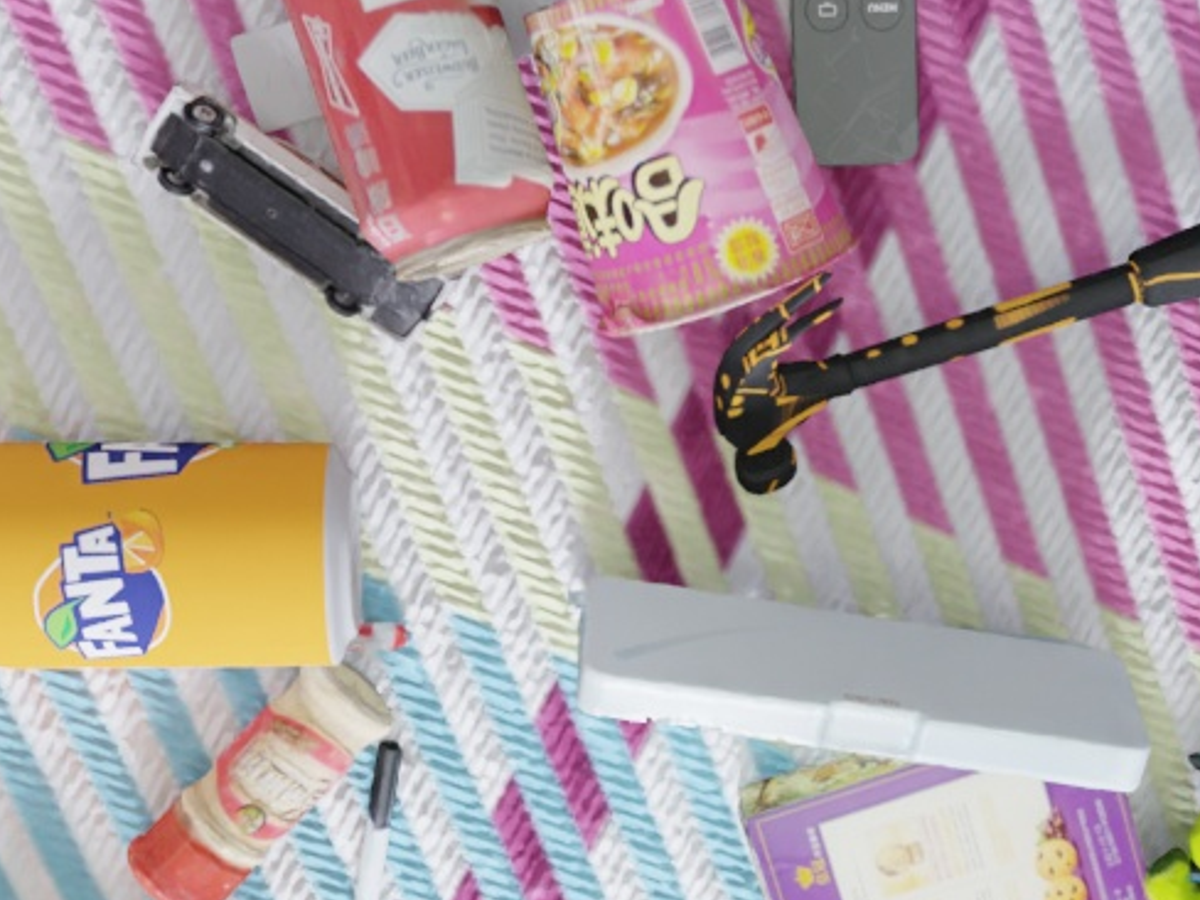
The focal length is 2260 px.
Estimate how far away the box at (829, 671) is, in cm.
80.4
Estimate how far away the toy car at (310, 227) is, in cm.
78.3
